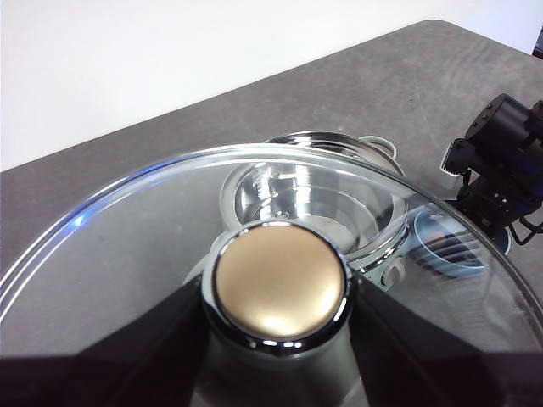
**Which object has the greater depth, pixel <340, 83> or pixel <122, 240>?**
pixel <340, 83>

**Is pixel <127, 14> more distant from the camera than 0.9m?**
no

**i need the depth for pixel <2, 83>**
around 0.679m

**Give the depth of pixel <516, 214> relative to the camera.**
around 0.460m

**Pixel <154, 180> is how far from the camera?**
around 0.183m

